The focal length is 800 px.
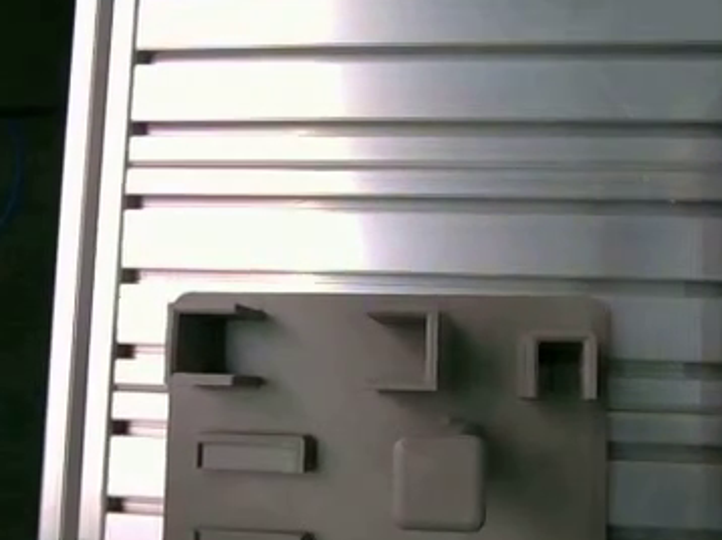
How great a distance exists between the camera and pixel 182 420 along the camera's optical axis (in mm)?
406

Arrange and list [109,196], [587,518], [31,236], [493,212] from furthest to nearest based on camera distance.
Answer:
[31,236] → [109,196] → [493,212] → [587,518]

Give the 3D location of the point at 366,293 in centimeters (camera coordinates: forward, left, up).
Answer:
(40.6, -0.3, -1.2)

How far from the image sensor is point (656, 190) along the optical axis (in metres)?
0.387

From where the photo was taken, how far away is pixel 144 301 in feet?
1.405

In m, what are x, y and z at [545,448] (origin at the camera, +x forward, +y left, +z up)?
(0.373, -0.088, -0.086)

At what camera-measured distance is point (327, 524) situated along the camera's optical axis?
1.264 ft

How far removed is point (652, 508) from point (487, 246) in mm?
150

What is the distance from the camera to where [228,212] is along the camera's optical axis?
42.7 cm

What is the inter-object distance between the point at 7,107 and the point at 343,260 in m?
1.158

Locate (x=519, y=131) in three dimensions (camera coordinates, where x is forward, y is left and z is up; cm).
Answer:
(40.4, -8.0, 6.9)

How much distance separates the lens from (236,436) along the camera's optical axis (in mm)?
391

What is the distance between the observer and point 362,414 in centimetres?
39.0

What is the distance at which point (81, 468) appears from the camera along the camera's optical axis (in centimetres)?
42.1

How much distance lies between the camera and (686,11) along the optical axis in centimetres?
39.6

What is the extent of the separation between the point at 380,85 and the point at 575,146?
10.5 cm

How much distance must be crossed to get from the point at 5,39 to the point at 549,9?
1253 millimetres

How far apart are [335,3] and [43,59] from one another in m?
1.117

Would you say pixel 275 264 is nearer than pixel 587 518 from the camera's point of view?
No

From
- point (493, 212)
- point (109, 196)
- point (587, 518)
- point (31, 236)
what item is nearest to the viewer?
point (587, 518)

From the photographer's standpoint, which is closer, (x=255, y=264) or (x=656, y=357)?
(x=656, y=357)

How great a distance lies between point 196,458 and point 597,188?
0.238 m

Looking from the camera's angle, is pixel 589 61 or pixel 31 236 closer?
pixel 589 61
